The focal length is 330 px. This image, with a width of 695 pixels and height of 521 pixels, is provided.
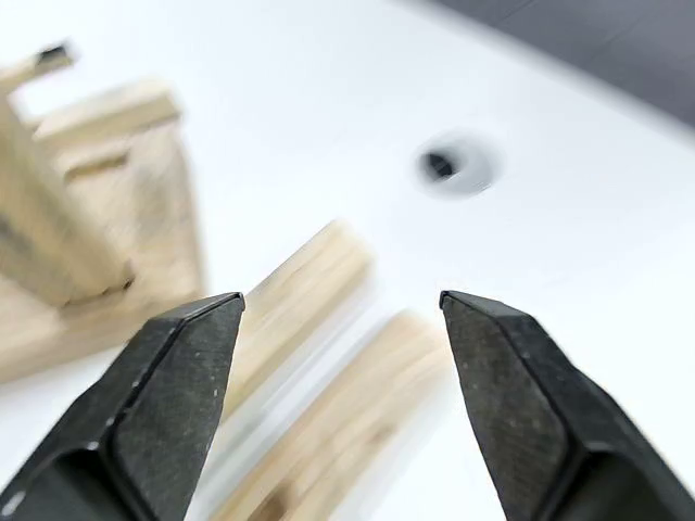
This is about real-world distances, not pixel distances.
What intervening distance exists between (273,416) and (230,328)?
0.292 feet

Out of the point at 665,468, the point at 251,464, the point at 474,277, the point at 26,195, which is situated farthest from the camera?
the point at 474,277

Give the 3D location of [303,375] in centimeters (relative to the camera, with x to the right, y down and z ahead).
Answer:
(-2.2, 5.0, 17.5)

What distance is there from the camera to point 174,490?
0.065 meters

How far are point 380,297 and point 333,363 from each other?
46 mm

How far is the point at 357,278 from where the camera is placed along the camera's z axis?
0.623 ft

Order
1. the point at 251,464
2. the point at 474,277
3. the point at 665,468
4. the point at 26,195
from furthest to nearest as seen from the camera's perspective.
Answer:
the point at 474,277 > the point at 251,464 > the point at 26,195 > the point at 665,468

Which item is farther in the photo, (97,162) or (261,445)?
(97,162)

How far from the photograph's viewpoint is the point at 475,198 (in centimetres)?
22.7

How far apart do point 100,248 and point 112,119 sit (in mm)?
141

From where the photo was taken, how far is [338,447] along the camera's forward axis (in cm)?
13.8

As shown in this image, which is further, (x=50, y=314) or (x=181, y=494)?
(x=50, y=314)

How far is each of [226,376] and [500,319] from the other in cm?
7.2

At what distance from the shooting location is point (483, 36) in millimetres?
301

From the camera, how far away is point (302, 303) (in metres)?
0.178

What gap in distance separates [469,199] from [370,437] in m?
0.168

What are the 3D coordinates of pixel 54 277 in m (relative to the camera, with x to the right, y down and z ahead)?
(-0.132, -0.002, 0.150)

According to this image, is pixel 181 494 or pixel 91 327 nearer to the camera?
pixel 181 494

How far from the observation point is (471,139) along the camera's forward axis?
0.822ft

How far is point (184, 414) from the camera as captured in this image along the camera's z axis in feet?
0.226

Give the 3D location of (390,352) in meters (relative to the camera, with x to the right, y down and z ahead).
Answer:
(0.022, 0.034, 0.157)

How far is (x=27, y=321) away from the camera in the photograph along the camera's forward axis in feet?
0.536

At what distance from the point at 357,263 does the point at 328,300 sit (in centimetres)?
2.8
